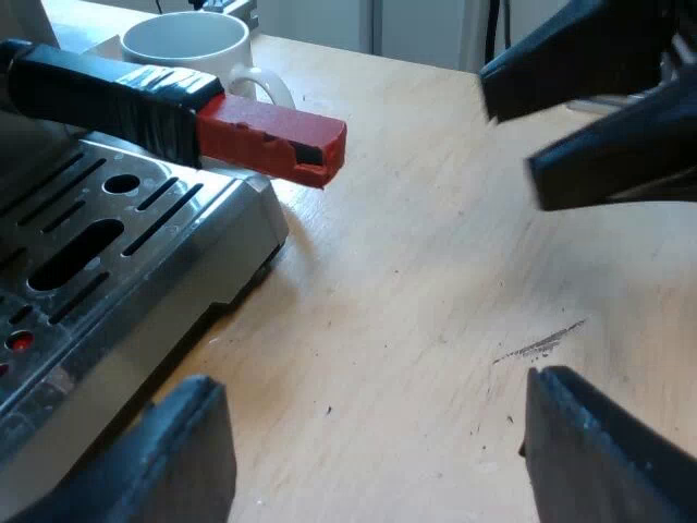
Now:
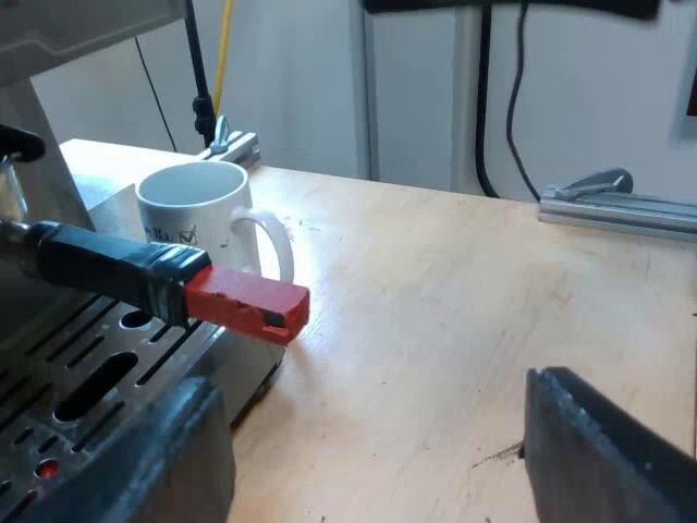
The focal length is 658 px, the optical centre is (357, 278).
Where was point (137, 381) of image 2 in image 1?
[124, 251]
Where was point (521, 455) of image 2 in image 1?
[545, 354]
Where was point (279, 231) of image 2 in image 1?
[284, 95]
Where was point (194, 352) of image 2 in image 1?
[187, 224]
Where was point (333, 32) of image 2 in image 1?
out of view
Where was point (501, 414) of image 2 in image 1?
[525, 309]
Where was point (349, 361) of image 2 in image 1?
[357, 247]
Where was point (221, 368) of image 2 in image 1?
[219, 243]
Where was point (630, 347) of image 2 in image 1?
[665, 244]
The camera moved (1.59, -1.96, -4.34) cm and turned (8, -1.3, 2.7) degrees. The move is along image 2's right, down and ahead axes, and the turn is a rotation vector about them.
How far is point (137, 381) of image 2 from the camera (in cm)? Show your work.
In image 1: (124, 251)
Lens distortion: small
Without the rotation = (124, 251) rotated by (-8, 1.3, -2.7) degrees = (141, 354)
Disparity in y = 354 - 381 = -27 px
Pixels from centre = 354 - 278 = 76 px
Depth = (focal length * move down - pixels from centre * move ahead) / disparity = (658 * (-1.96) - 76 * (-4.34)) / (-27) = (-1289.68 - (-329.84)) / (-27) = -959.84 / (-27) = 35.5 cm
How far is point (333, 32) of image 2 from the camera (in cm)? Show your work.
In image 1: out of view, so can't triangulate
Depth by eye ≈ 130.6 cm
